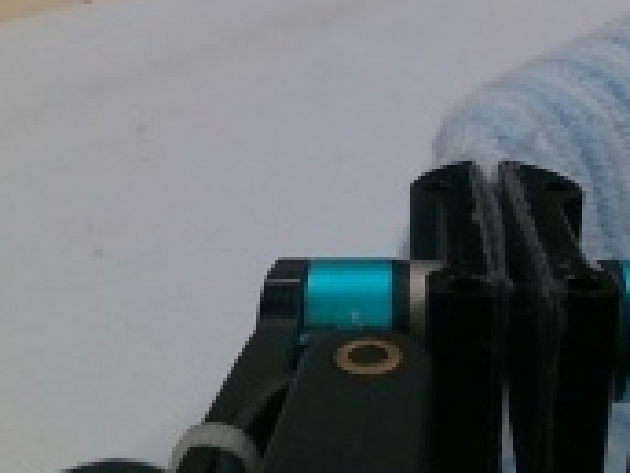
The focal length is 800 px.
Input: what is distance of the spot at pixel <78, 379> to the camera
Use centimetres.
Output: Somewhere near 20.9 cm.
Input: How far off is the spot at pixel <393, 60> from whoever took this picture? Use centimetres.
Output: 33.8 cm from the camera.
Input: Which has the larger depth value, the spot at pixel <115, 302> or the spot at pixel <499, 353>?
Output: the spot at pixel <115, 302>
